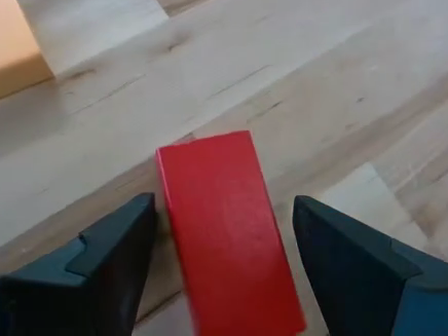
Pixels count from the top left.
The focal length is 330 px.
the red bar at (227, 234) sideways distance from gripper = 0.2 cm left
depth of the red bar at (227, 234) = 9.2 cm
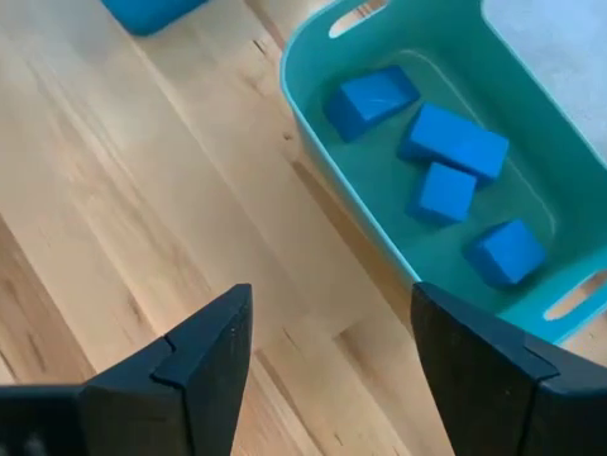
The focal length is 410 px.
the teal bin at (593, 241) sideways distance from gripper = 17.1 cm right
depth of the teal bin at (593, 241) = 25.0 cm
